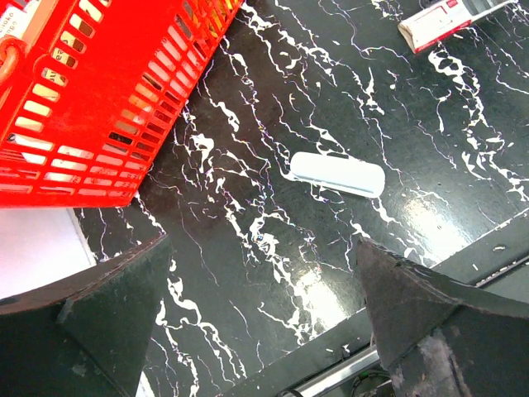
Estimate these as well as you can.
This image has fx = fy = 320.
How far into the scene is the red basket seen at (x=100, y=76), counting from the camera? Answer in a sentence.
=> The red basket appears at a camera distance of 312 millimeters.
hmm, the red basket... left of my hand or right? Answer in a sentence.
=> Relative to the end effector, the red basket falls on the left.
